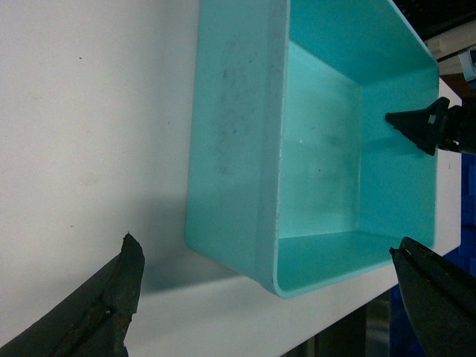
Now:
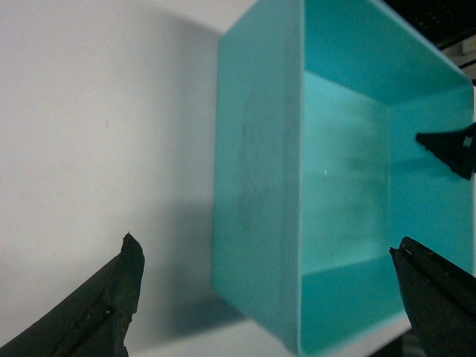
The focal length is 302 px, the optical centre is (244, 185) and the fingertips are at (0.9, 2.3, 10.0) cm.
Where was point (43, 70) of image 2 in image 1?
out of view
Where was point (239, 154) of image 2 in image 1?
[220, 96]
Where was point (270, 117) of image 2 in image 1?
[252, 59]
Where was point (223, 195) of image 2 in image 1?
[200, 142]
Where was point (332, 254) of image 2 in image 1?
[305, 222]
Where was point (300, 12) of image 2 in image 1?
out of view
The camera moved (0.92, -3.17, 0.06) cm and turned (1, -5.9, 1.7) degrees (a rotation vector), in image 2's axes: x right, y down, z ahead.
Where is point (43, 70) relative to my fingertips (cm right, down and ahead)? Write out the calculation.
Same point in image 1: out of view, so can't triangulate
Estimated depth ≈ 17.4 cm
Right of the camera = (x - centre x) × depth / focal length = (43 - 244) × 17.4 / 302 = -11.6 cm
Down from the camera = (y - centre y) × depth / focal length = (70 - 185) × 17.4 / 302 = -6.6 cm
Offset = (right, down, depth) - fingertips = (-11.6, -6.6, 17.4) - (0.9, 2.3, 10.0) = (-12.5, -8.9, 7.4) cm
Is that point where the fingertips would close? no
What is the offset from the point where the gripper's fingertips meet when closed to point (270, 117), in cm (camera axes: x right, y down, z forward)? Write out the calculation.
Same point in image 1: (252, 59)
Lens distortion: small
Corrected for the turn = (252, 59) rotated by (-1, 5.9, -1.7) degrees = (279, 64)
Parallax in y = 64 - 117 = -53 px
Pixels from centre = 64 - 185 = -121 px
Depth = (focal length × move down - pixels from centre × move ahead) / parallax = (302 × (-3.17) - (-121) × 0.06) / (-53) = (-957.34 - (-7.26)) / (-53) = -950.08 / (-53) = 17.9 cm
Right of the camera = (x - centre x) × depth / focal length = (270 - 244) × 17.9 / 302 = 1.5 cm
Down from the camera = (y - centre y) × depth / focal length = (117 - 185) × 17.9 / 302 = -4.0 cm
Offset = (right, down, depth) - fingertips = (1.5, -4.0, 17.9) - (0.9, 2.3, 10.0) = (0.6, -6.3, 7.9) cm
Is that point where the fingertips would close? no
